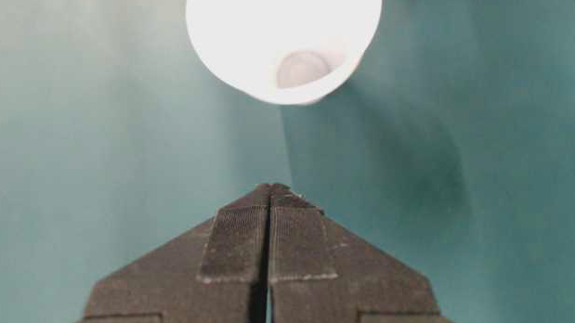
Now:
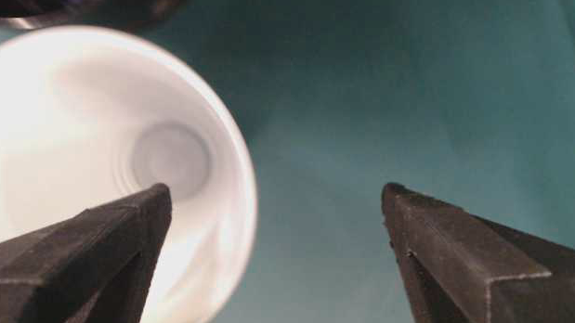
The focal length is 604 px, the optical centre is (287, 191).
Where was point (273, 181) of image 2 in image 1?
[358, 100]
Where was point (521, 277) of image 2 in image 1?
on the gripper
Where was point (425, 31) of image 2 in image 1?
[474, 17]
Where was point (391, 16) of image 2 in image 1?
[452, 6]
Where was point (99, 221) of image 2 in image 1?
on the gripper
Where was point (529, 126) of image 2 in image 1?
[542, 86]
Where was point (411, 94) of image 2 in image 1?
[461, 55]
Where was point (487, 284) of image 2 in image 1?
on the gripper
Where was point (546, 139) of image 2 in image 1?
[554, 96]
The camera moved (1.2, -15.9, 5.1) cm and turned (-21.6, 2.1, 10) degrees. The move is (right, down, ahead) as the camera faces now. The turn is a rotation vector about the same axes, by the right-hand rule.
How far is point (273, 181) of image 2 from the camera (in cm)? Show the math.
Match in image 1: (358, 100)
Lens distortion: small
Without the rotation = (358, 100) rotated by (21.6, -2.1, -10) degrees = (303, -169)
Parallax in y = -169 - 181 = -350 px
Pixels from centre = -169 - 191 = -360 px
Depth = (focal length × move down - pixels from centre × move ahead) / parallax = (604 × (-15.9) - (-360) × 5.1) / (-350) = (-9603.6 - (-1836)) / (-350) = -7767.6 / (-350) = 22.2 cm
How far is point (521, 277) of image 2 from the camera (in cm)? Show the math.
Match in image 1: it moves with the camera, so can't triangulate
Estimated depth ≈ 8.9 cm
